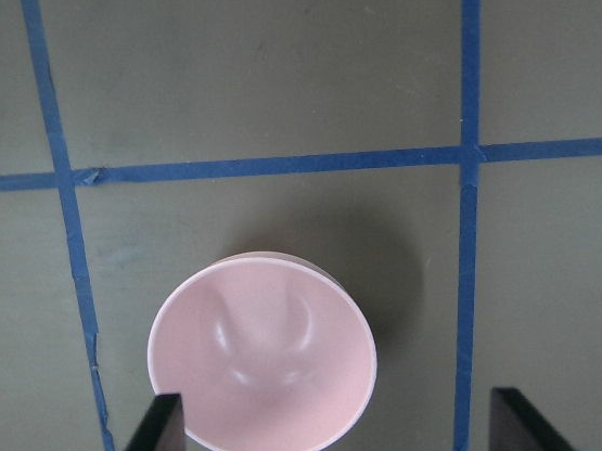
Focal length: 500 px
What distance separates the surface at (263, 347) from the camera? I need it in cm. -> It's 31.6 centimeters away.
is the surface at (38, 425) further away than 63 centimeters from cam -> nope
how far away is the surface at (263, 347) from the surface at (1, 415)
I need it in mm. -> Just about 187 millimeters.
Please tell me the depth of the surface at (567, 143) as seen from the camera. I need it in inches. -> I'd say 10.9 inches.
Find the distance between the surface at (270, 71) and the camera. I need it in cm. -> Maybe 27.3 centimeters.
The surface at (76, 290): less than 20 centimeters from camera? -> nope
